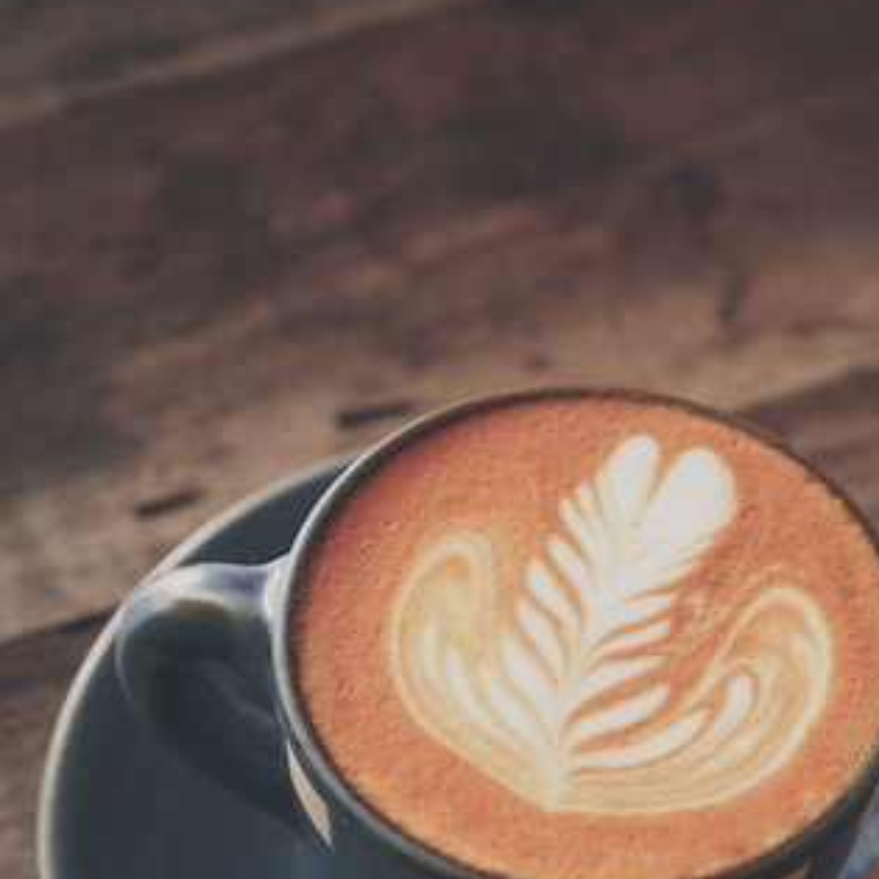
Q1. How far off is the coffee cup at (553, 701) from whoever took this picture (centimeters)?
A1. 37.7 centimeters.

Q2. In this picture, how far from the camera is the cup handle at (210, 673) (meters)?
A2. 0.407 meters.

